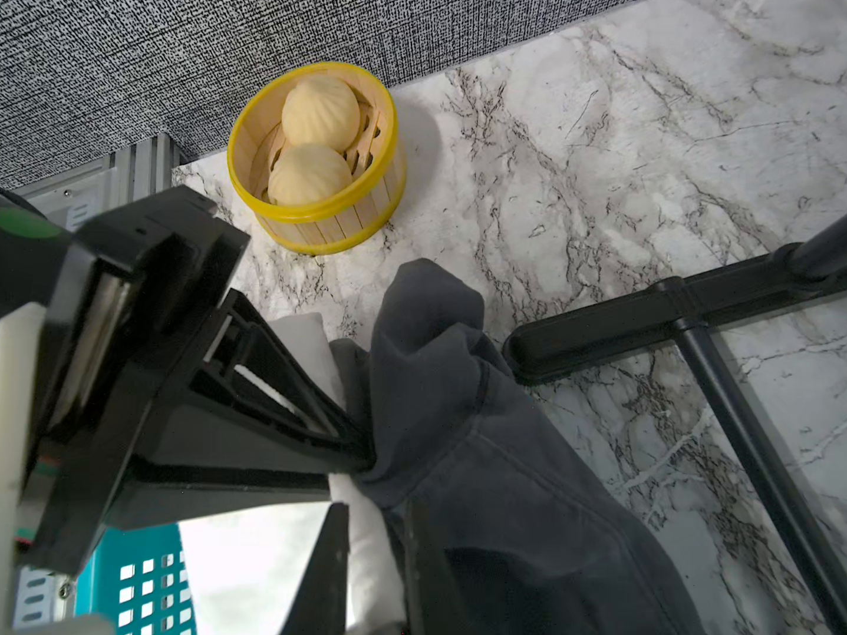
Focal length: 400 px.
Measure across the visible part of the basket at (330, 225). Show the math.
Physical size ≈ 17.5 cm
Edges: (270, 83), (377, 230)
Size in pixels = √((377 - 270)² + (230 - 83)²) = 182 px
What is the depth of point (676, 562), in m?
0.251
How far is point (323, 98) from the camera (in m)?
0.358
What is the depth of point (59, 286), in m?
0.085
